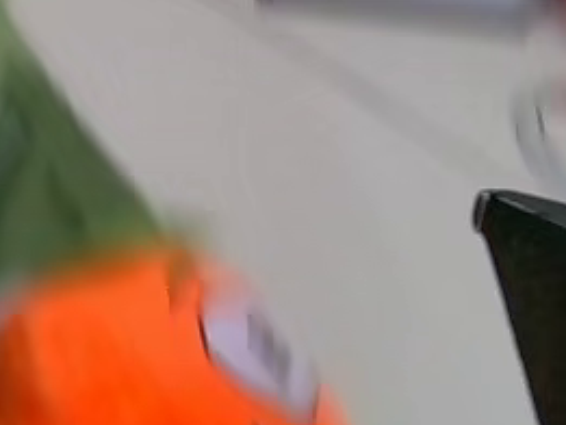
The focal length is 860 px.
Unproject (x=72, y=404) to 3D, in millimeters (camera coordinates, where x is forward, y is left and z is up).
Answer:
(118, 29, -26)

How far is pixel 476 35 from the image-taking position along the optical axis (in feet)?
1.407

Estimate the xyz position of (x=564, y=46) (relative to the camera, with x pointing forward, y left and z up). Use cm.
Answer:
(46.1, -14.1, 8.5)

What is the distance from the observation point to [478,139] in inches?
14.73

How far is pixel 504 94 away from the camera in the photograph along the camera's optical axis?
1.333 feet

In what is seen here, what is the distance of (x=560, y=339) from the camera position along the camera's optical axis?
9.2 cm

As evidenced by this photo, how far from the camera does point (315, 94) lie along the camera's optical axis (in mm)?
341

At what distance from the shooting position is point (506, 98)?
0.405 m

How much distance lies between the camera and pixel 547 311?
0.311ft

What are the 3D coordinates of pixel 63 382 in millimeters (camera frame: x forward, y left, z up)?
(118, 30, -24)

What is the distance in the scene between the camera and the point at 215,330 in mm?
141

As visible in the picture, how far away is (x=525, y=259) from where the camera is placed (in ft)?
0.327
